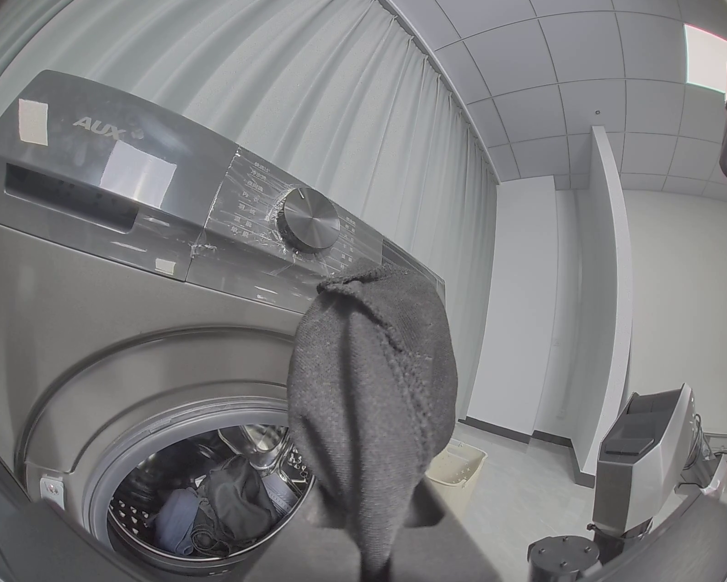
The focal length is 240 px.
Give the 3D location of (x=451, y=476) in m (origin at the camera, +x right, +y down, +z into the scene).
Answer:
(0.372, 0.771, 0.784)

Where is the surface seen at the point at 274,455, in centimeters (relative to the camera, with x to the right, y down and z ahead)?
(-22.4, 40.1, 48.4)

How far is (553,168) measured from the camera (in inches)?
83.85

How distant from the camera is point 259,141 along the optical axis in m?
0.680

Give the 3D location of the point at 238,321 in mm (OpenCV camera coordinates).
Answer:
(-98, 23, 174)

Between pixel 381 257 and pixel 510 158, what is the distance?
3041mm

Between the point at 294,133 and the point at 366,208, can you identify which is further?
the point at 366,208

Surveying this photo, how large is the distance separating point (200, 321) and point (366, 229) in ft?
0.651

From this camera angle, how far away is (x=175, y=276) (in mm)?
139

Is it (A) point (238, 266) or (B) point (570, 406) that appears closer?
(A) point (238, 266)

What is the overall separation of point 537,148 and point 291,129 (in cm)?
264.0

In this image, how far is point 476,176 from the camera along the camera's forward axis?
2156 mm

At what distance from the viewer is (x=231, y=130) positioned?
60.5cm

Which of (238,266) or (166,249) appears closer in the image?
(166,249)

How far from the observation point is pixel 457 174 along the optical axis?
5.838 ft

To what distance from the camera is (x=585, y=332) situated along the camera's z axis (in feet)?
5.925

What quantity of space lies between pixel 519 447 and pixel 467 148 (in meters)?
2.824

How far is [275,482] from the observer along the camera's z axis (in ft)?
1.369

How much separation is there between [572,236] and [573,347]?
1248 millimetres

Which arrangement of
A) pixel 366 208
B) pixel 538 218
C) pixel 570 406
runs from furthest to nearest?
pixel 538 218 → pixel 570 406 → pixel 366 208

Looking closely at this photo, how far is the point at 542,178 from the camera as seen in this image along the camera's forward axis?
7.818 ft

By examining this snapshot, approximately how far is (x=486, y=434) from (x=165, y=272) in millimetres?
2642

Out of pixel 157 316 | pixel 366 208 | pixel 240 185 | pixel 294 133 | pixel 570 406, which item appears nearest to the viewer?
pixel 157 316
